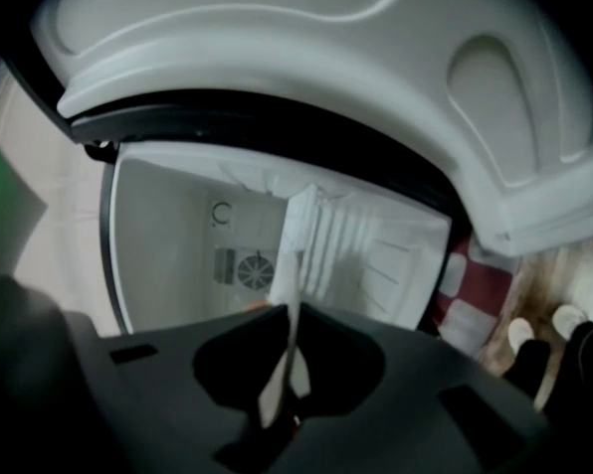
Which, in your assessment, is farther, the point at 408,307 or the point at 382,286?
the point at 382,286

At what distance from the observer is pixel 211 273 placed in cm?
31.1

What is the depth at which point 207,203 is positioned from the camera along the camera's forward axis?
0.280m

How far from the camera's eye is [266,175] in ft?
0.441

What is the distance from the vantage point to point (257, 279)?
321mm

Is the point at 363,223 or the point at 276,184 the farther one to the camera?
the point at 363,223

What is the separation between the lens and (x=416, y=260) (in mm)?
206

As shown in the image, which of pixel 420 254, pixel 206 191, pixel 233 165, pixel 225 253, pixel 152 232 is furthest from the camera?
pixel 225 253

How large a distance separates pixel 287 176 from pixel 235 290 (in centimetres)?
30.1

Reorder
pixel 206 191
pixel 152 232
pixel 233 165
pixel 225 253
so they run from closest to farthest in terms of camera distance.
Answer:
pixel 233 165
pixel 152 232
pixel 206 191
pixel 225 253

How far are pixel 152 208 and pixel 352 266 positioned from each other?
0.407 m

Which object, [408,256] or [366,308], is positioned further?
[366,308]

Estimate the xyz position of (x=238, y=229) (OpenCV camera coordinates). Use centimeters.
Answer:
(-12.3, -1.7, 30.5)

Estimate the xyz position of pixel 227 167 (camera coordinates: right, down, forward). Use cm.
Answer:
(-6.2, -6.3, 12.1)

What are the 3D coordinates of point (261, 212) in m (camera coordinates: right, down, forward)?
(-0.074, -0.052, 0.307)

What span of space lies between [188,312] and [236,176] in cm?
29.8

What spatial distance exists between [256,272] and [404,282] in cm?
28.8

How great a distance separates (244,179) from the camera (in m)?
0.162

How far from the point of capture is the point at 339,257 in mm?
358

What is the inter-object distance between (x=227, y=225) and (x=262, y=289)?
6.52 inches

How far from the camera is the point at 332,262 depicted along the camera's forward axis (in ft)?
1.174

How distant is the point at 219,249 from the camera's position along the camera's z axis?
30.6cm

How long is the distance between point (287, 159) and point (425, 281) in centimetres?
25.3
